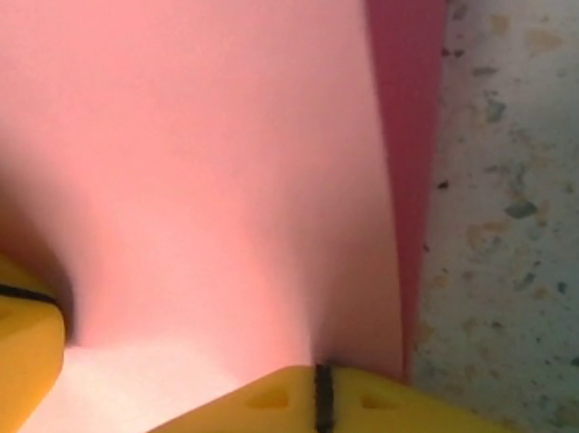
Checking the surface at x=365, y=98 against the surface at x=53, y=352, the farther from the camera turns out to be the surface at x=53, y=352.
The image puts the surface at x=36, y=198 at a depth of 11.1 cm.
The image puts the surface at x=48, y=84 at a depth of 9.8 cm.
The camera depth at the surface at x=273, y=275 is 9.1 cm.
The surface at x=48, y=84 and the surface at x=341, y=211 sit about 5.0 cm from each other.
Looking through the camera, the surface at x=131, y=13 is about 8.5 cm away.
